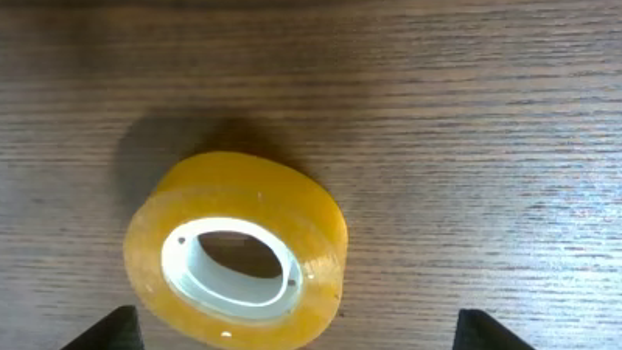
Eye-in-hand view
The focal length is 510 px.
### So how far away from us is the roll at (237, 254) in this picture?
15.2 cm

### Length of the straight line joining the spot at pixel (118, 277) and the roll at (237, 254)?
4.2 cm

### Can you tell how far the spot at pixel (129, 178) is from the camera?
14.4 cm

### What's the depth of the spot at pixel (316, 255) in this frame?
12.5 cm

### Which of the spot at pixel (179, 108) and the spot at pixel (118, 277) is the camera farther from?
the spot at pixel (118, 277)

